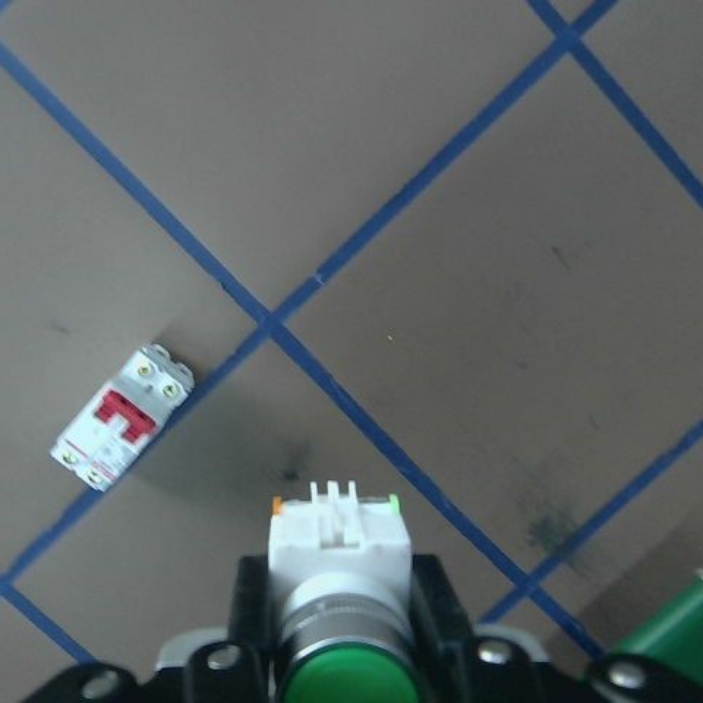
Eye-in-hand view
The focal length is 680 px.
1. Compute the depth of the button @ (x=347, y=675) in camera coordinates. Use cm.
11.8
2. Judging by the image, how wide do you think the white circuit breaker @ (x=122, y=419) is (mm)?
39
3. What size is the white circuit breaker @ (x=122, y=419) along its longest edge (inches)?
3.4
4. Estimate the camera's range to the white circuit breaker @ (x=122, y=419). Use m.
0.375
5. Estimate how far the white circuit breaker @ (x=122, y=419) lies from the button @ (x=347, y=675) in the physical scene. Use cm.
27.7
